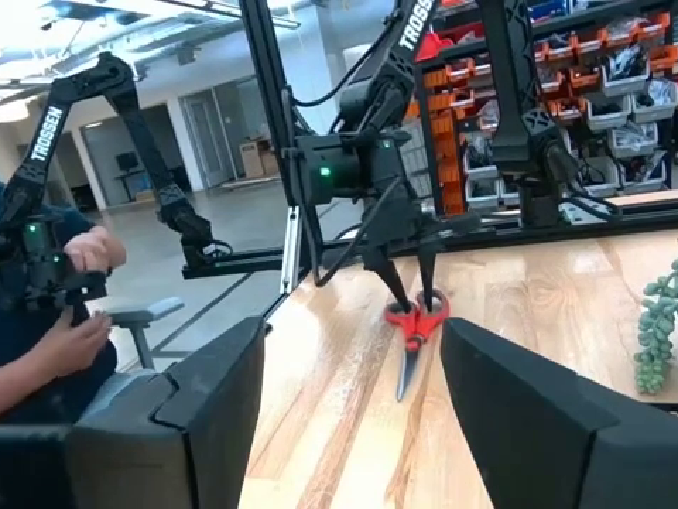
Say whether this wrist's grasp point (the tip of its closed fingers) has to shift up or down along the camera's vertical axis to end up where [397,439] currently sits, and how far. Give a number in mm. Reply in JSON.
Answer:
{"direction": "down", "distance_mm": 122}

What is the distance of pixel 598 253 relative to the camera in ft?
1.921

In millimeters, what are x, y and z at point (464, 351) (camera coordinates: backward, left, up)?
(-93, -25, -19)

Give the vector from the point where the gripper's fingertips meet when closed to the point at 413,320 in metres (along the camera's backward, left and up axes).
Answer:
(-0.399, -0.078, -0.054)

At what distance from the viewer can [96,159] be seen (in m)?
4.349

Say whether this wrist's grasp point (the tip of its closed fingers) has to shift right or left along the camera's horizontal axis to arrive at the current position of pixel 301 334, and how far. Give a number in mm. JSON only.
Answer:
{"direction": "left", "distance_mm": 49}

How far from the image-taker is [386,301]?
0.582 m

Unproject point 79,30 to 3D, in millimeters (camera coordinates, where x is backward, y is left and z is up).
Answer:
(-4232, 2530, 2185)

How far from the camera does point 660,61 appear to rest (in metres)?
1.829

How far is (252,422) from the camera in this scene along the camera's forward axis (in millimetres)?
90

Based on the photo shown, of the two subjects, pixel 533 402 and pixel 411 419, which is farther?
pixel 411 419

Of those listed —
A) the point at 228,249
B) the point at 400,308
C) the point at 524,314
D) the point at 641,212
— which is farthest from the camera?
the point at 228,249

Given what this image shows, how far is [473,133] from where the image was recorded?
2.383m

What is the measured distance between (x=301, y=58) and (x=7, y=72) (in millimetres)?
2840

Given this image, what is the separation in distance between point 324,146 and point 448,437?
301 millimetres

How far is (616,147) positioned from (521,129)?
163.9 cm

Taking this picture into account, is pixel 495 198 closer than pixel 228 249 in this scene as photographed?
No

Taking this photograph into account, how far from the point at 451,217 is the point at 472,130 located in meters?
2.055

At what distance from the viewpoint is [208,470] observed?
0.065m

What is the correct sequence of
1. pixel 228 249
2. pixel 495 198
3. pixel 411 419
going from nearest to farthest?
1. pixel 411 419
2. pixel 228 249
3. pixel 495 198

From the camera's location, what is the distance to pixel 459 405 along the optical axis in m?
0.095

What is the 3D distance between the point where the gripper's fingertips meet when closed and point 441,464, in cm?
25.3

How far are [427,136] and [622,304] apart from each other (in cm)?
216.5

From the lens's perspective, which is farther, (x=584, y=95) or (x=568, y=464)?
(x=584, y=95)

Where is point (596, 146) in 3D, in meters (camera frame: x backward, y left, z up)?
(-2.048, -1.116, 0.471)

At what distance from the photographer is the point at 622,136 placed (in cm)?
192.6

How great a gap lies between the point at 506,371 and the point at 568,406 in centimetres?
1.3
